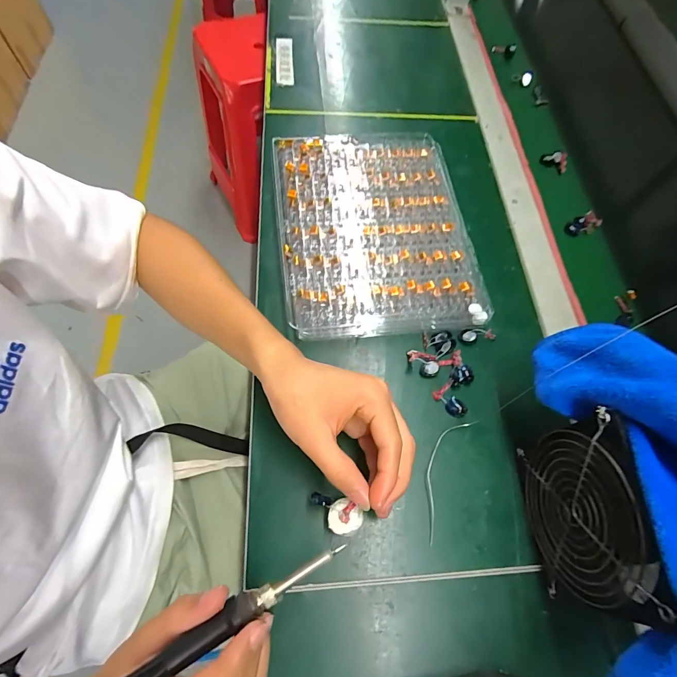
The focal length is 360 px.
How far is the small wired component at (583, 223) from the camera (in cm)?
45.7
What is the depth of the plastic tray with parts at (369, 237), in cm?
40.4
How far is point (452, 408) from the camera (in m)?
0.336
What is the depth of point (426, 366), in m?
0.344
